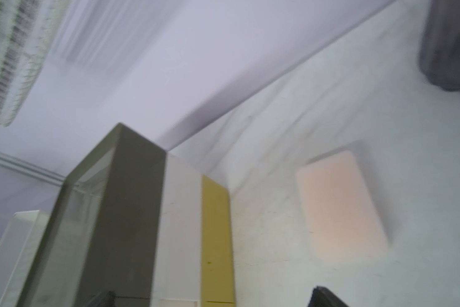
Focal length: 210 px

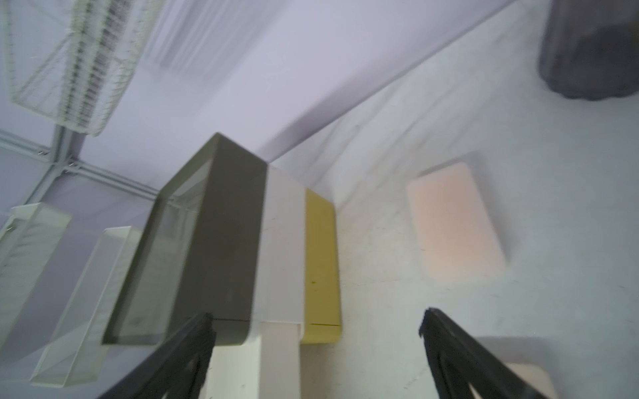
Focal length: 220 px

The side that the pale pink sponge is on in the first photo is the right.
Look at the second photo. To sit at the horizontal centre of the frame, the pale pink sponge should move left.
